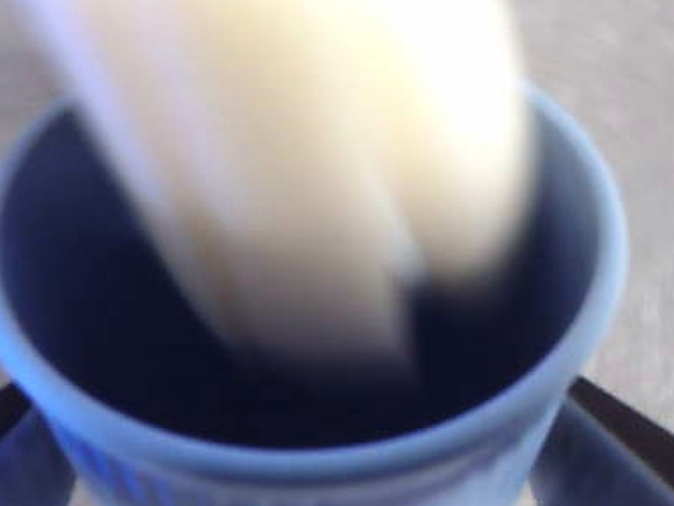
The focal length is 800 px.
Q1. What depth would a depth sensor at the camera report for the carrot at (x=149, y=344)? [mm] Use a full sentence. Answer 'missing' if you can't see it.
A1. missing

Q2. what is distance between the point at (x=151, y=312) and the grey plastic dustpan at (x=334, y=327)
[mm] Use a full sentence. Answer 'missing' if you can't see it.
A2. missing

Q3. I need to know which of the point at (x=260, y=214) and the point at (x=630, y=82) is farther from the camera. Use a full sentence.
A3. In terms of distance to the camera, between the point at (x=260, y=214) and the point at (x=630, y=82) the larger belongs to the point at (x=630, y=82).

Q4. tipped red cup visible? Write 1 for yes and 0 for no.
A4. 0

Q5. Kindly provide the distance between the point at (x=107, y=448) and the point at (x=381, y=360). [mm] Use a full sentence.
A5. The straight-line distance between the point at (x=107, y=448) and the point at (x=381, y=360) is 79 millimetres.

